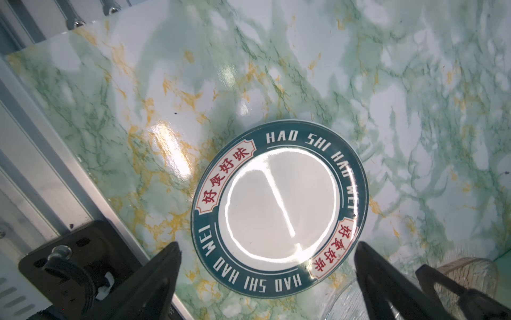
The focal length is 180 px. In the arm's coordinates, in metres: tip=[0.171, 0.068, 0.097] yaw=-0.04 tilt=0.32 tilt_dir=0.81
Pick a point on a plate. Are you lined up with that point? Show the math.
Plate: at (279, 209)
Where the gripper would land: (245, 183)
Gap right in the picture ≈ 0.036 m
Gap up in the picture ≈ -0.034 m
Picture right, in the arm's axes = (cos(yaw), sin(yaw)) = (cos(-0.04), sin(-0.04)) = (0.999, -0.040)
Picture up, in the arm's axes = (-sin(yaw), cos(yaw)) = (0.040, 0.999)
Move = gap right * picture right + gap up * picture up = 0.036 * (0.999, -0.040) + (-0.034) * (0.040, 0.999) = (0.035, -0.035) m
Target = tip + move = (0.171, 0.068) + (0.035, -0.035) = (0.206, 0.033) m
Distance to move = sqrt(0.035^2 + (-0.035)^2) = 0.049 m
Lined up (within 0.02 m)? 0.049 >= 0.02, so no
